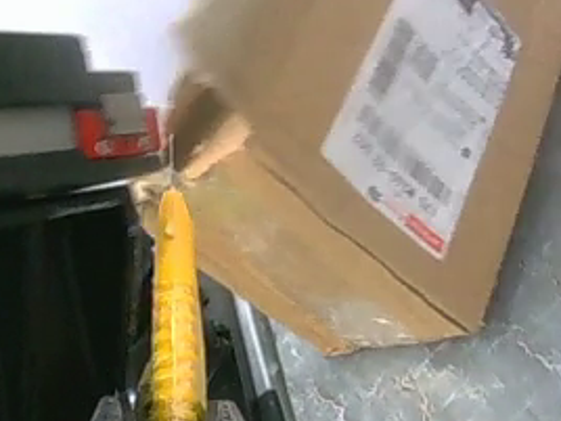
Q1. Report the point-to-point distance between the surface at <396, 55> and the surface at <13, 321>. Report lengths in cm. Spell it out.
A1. twenty-five centimetres

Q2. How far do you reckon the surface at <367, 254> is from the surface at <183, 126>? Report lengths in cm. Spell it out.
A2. nine centimetres

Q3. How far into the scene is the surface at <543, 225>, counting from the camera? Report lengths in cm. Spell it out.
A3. thirty-nine centimetres

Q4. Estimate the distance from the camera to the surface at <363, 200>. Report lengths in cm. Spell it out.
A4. thirty-four centimetres

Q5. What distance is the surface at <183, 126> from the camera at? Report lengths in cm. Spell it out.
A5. thirty-five centimetres

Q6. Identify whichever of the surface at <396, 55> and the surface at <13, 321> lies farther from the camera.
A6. the surface at <396, 55>

